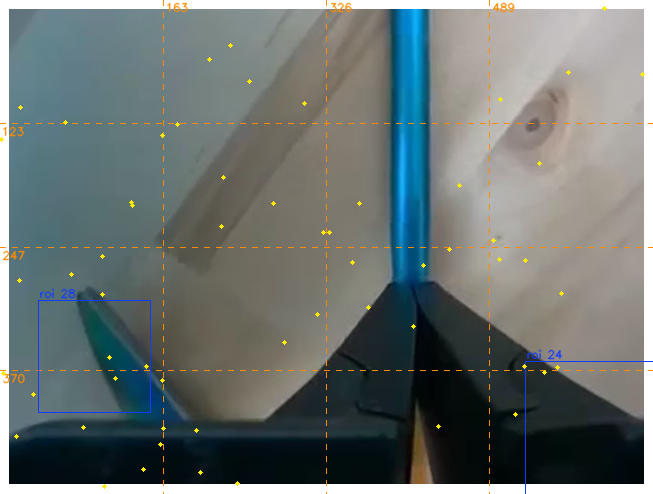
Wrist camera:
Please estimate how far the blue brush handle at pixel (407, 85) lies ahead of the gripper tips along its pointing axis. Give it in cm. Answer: Around 0.8 centimetres.
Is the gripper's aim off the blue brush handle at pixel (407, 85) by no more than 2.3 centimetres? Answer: No.
